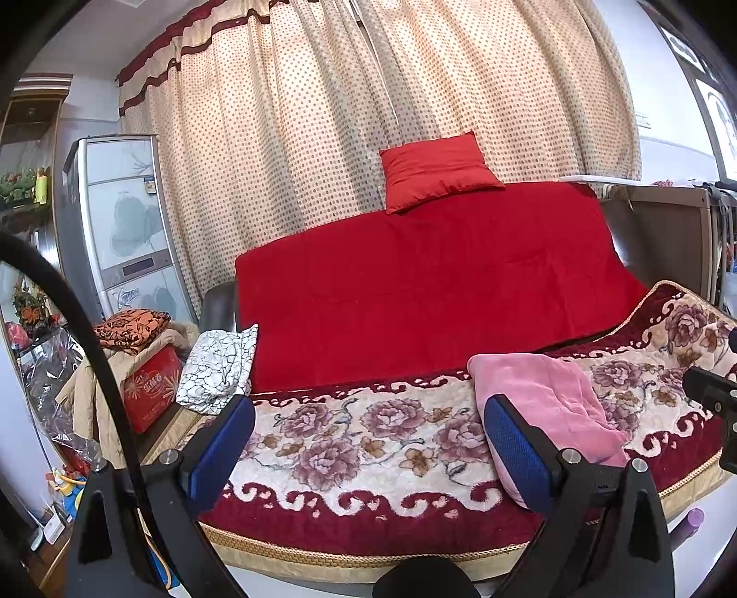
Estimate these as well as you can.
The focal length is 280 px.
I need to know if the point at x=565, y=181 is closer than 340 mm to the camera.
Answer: no
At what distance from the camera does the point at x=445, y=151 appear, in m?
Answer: Somewhere near 0.917 m.
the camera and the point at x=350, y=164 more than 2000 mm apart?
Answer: no
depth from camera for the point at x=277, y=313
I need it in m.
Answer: Its depth is about 0.931 m.
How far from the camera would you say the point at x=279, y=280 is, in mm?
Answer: That's 953 mm.
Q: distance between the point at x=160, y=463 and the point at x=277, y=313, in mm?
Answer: I get 904 mm.
